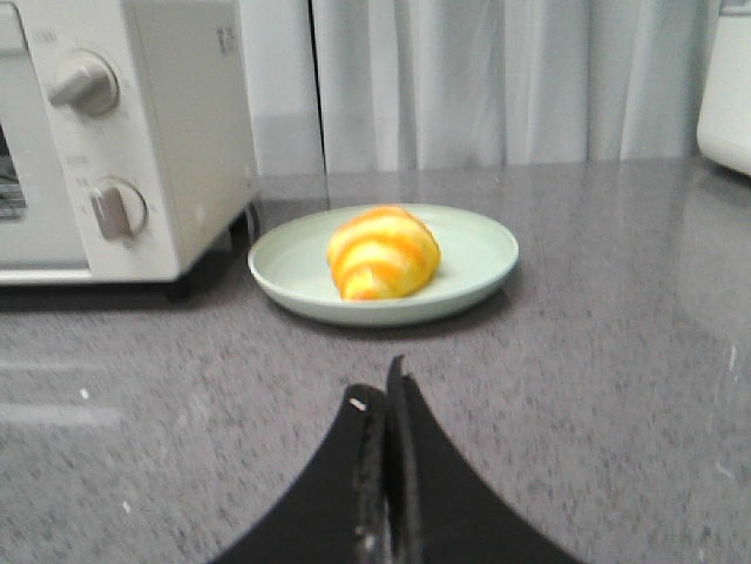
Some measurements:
gripper has to go right for the white appliance near (129, 165)? (yes/no) Answer: No.
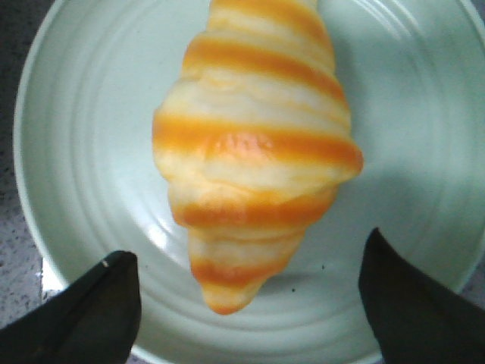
gripper has to go right for the plate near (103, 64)? (yes/no) Answer: No.
